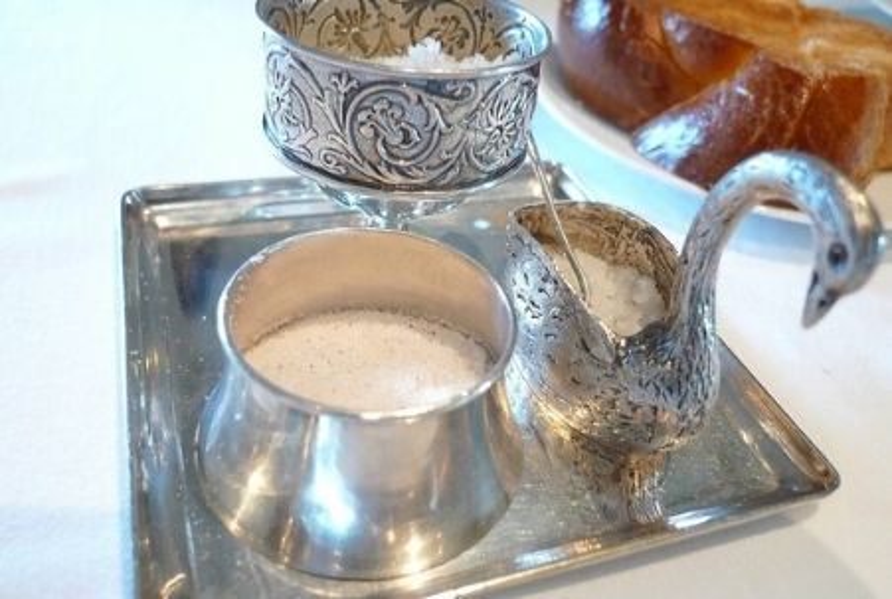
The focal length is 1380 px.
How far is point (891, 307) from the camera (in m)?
0.290
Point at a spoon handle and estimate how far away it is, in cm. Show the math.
Position in the image: (556, 218)
Edge pixels: (529, 135), (588, 303)
Span in the image = sqrt((588 - 529)^2 + (303 - 135)^2) = 178 px
Physical span ≈ 3.2 cm
Depth = focal length * physical span / span in the image = 1380 * 3.2 / 178 = 24.8 cm
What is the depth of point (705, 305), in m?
0.213
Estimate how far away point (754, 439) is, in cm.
24.6
